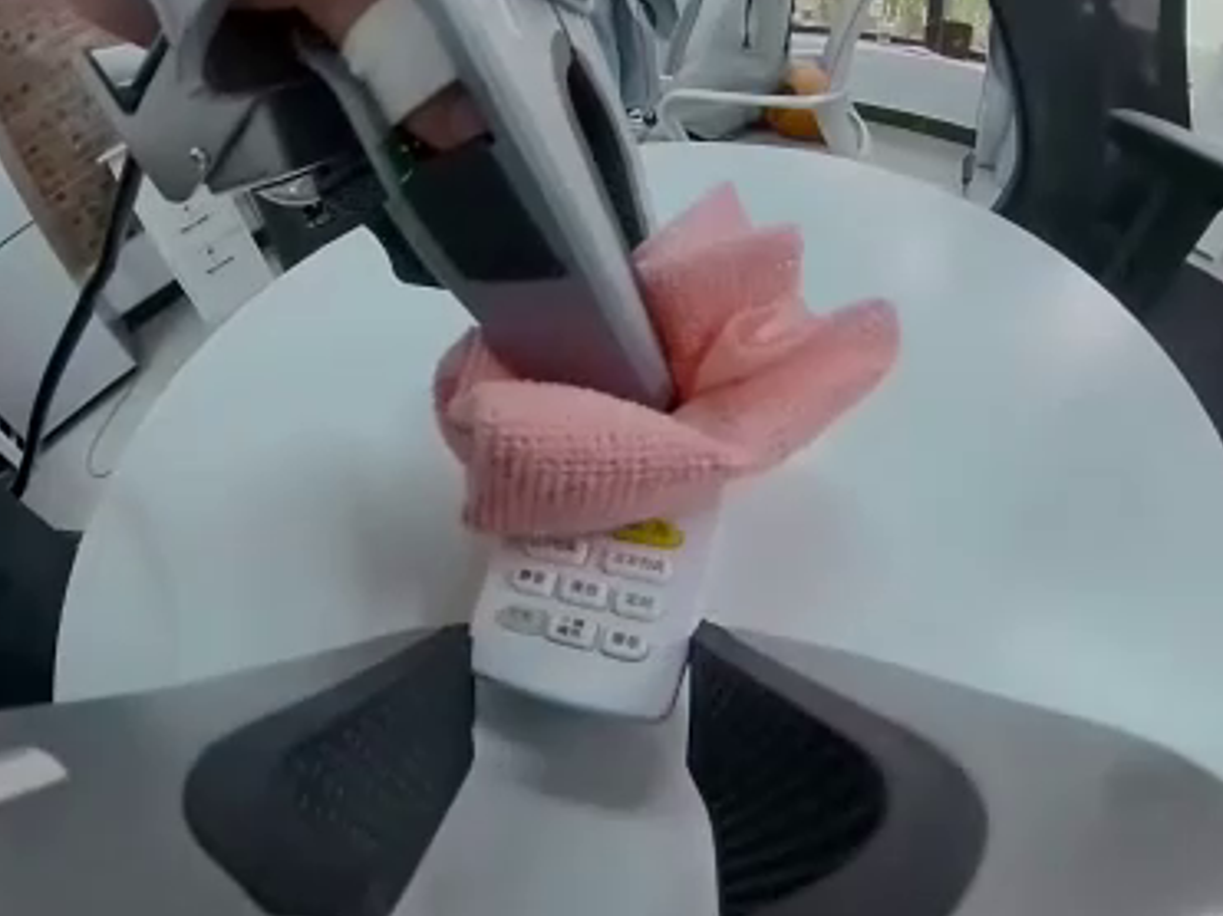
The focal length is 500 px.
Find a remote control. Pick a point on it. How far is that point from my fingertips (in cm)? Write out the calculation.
Where the fingertips would meet: pixel (558, 623), depth ~ 10.7 cm
Remote control: pixel (588, 624), depth ~ 8.7 cm
Forward = object depth - fingertip depth = 8.7 - 10.7 = -2.0 cm
Right of the fingertips ~ 0.7 cm
Down from the fingertips ~ -0.9 cm
Straight-line distance = sqrt(forward**2 + right**2 + down**2) = sqrt((-2.0)**2 + 0.7**2 + (-0.9)**2) = 2.3 cm
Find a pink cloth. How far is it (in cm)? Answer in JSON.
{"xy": [611, 472], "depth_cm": 11.2}
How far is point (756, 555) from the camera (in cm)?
13.5
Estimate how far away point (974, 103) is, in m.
1.890
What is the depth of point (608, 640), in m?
0.086
